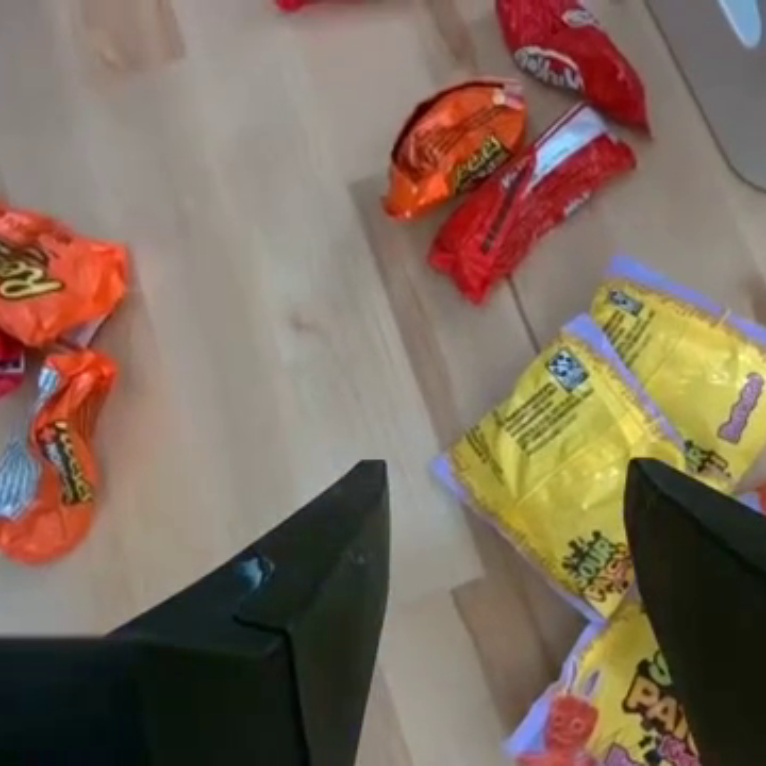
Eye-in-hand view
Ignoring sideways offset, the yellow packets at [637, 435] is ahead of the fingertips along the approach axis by 104 millimetres.
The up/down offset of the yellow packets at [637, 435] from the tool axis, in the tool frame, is 39 millimetres down.
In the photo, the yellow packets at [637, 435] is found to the right of the gripper.
